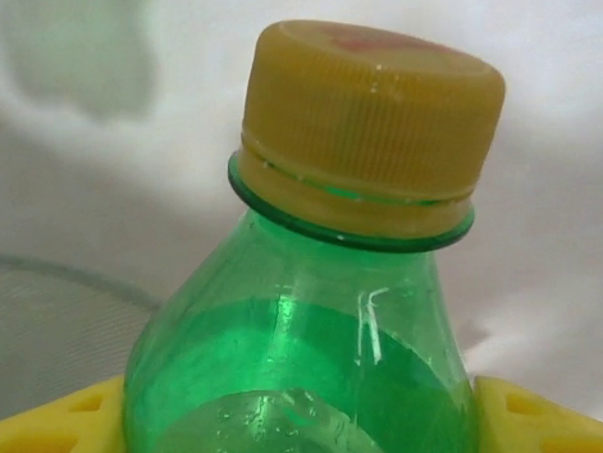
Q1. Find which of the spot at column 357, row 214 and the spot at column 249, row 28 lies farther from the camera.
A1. spot at column 249, row 28

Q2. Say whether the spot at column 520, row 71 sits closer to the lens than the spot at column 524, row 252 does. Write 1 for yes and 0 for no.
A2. 1

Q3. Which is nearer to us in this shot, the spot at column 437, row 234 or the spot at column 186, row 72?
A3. spot at column 437, row 234

